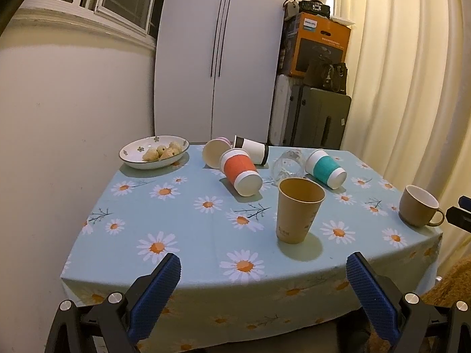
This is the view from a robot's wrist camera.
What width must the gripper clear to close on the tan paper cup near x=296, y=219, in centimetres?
5.7 cm
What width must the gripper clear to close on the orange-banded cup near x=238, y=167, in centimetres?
6.1 cm
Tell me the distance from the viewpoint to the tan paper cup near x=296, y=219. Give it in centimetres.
29.0 cm
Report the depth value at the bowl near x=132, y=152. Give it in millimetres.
508 mm
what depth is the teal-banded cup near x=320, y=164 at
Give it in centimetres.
48.8 cm
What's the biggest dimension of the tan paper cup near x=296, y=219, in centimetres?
10.3 cm
